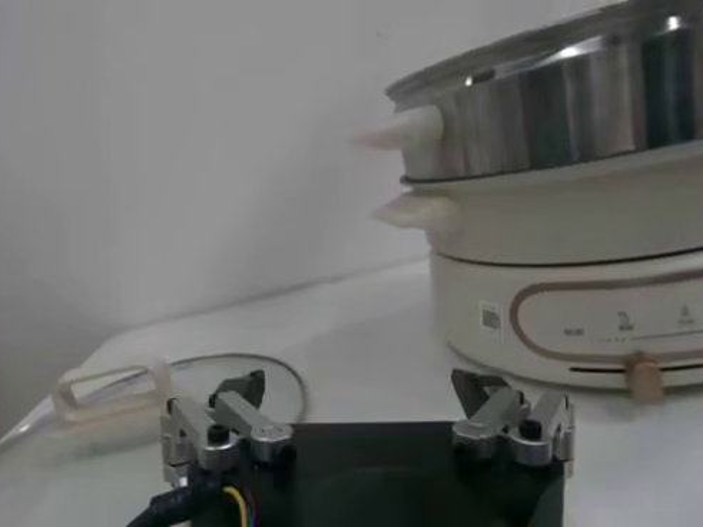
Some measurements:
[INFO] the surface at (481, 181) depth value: 29 centimetres
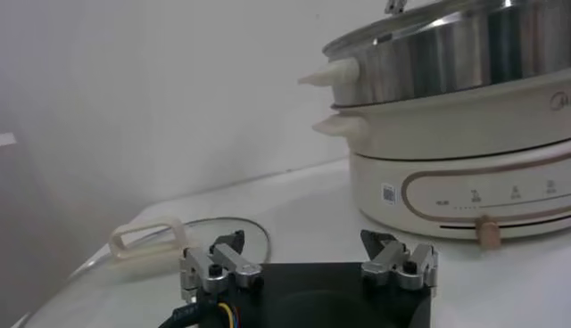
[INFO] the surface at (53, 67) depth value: 61 centimetres
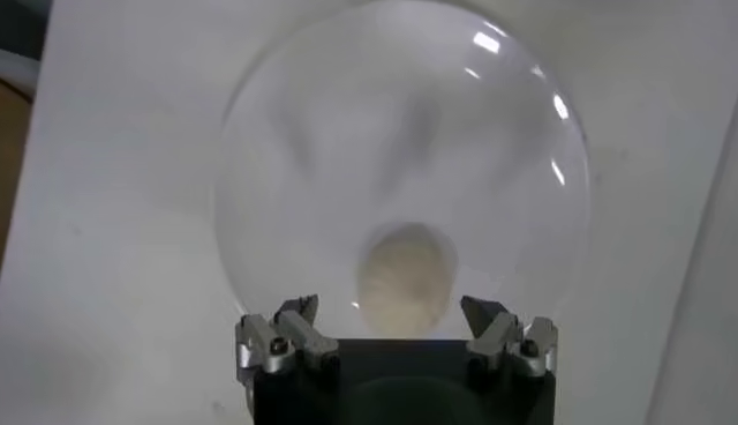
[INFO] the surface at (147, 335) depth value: 31 centimetres
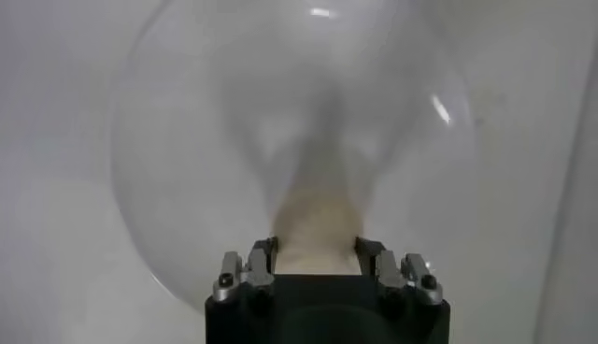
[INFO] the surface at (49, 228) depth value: 25 centimetres
